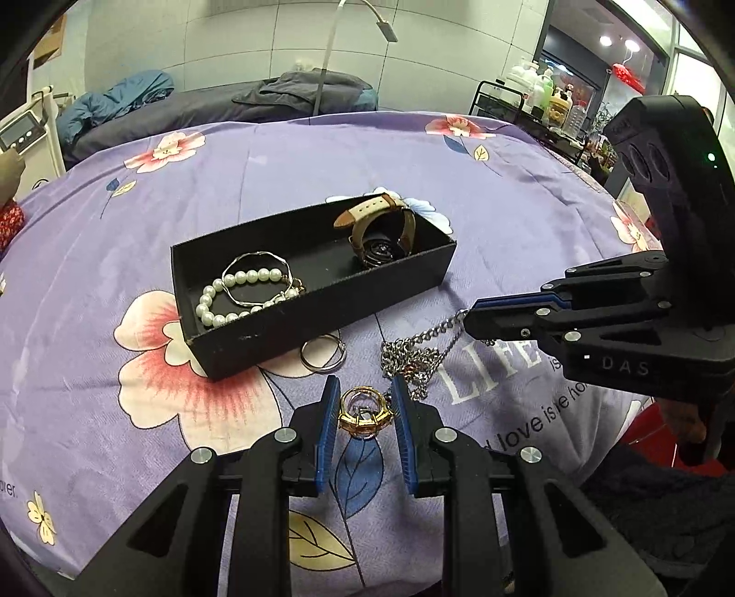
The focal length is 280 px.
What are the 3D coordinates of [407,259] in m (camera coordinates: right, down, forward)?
(0.027, -0.034, 0.186)

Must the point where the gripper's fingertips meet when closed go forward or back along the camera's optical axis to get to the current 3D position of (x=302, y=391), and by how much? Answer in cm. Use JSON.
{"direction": "forward", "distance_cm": 3.0}

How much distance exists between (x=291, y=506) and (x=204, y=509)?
0.085 meters

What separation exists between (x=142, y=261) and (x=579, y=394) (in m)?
0.406

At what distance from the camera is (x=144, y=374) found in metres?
0.139

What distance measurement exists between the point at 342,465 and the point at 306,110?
2.856 feet

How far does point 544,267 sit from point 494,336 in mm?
187

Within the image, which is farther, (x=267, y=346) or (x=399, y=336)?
(x=399, y=336)

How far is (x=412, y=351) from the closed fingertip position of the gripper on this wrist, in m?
0.068

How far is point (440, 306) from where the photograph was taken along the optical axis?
0.221 meters

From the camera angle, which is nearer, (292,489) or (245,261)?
(292,489)

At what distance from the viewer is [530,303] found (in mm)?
132

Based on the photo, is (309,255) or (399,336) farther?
(309,255)

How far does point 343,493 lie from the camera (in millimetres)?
126

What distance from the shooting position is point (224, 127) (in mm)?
428

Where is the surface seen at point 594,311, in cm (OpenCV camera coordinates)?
(9.8, 0.1, 9.2)

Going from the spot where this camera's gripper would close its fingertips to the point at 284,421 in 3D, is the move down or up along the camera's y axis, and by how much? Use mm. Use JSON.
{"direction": "down", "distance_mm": 29}

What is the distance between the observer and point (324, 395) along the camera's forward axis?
0.107m

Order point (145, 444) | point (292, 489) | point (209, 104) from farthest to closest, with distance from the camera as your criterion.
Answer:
1. point (209, 104)
2. point (145, 444)
3. point (292, 489)

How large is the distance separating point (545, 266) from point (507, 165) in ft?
0.891

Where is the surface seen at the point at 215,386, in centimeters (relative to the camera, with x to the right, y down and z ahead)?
(-9.2, 4.7, 14.9)

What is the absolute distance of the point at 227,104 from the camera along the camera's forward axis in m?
0.627

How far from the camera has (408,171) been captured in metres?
0.378

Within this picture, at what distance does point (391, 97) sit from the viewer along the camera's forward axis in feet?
3.771

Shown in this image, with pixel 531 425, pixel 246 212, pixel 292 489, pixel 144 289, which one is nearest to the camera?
pixel 292 489

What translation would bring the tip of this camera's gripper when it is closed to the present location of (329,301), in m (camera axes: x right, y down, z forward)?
(-0.022, -0.040, 0.036)

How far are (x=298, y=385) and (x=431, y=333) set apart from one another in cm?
10.2
